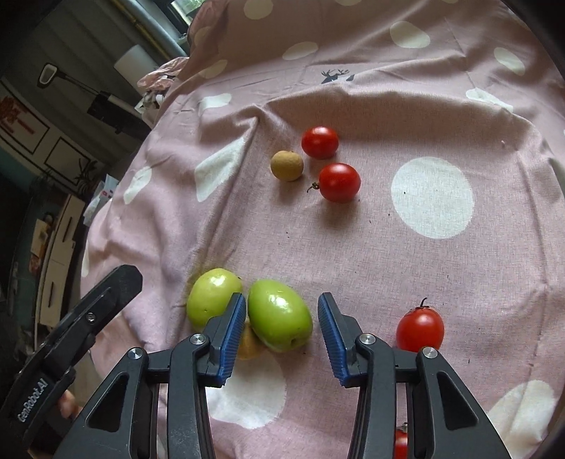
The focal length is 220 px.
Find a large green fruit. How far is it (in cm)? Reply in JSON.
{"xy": [279, 316], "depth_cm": 10.9}
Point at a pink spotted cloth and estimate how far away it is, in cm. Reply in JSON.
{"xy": [442, 99], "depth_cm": 11.5}
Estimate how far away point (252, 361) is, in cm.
13.1
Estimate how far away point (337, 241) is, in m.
0.143
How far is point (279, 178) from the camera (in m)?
0.170
